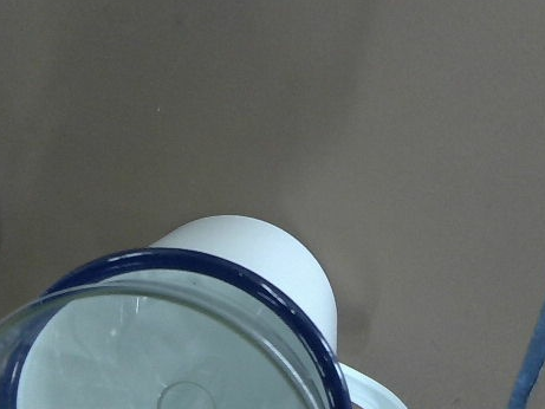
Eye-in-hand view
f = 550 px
Input: depth from camera for the spot at pixel (x=93, y=310)
[A] 9.6 centimeters
[B] 31.3 centimeters
[C] 17.4 centimeters
[D] 5.4 centimeters
Output: [C] 17.4 centimeters
Input: Give the depth of the spot at pixel (x=524, y=312) relative to the camera.
[A] 8.0 centimeters
[B] 4.5 centimeters
[C] 24.9 centimeters
[D] 14.1 centimeters
Output: [C] 24.9 centimeters
Input: Depth to the spot at pixel (x=66, y=252), please.
[A] 120.6 centimeters
[B] 27.3 centimeters
[C] 253.3 centimeters
[D] 57.4 centimeters
Output: [B] 27.3 centimeters
Input: What's the camera's distance to the spot at pixel (x=263, y=71)?
[A] 11.6 centimeters
[B] 24.6 centimeters
Output: [B] 24.6 centimeters
